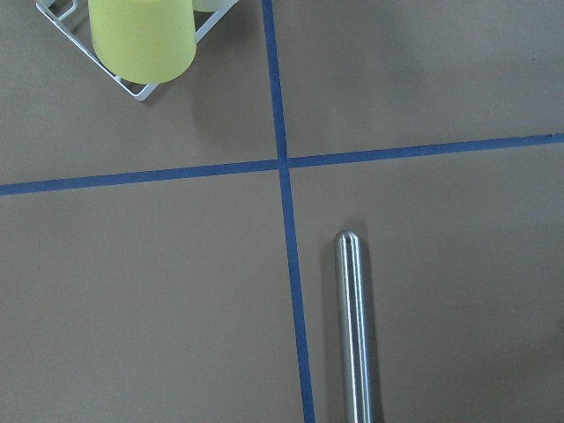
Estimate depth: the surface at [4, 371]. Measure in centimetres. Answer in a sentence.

The estimated depth of the surface at [4, 371] from the camera is 37.4 cm.

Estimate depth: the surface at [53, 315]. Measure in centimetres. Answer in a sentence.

The estimated depth of the surface at [53, 315] from the camera is 37.8 cm.

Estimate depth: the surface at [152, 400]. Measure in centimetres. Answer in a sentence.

The estimated depth of the surface at [152, 400] from the camera is 37.6 cm.

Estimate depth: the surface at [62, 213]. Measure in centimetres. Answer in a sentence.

The estimated depth of the surface at [62, 213] from the camera is 38.3 cm.

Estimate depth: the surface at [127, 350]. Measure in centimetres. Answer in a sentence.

The estimated depth of the surface at [127, 350] from the camera is 37.8 cm.

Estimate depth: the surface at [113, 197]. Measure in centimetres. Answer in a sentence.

The estimated depth of the surface at [113, 197] from the camera is 38.5 cm.

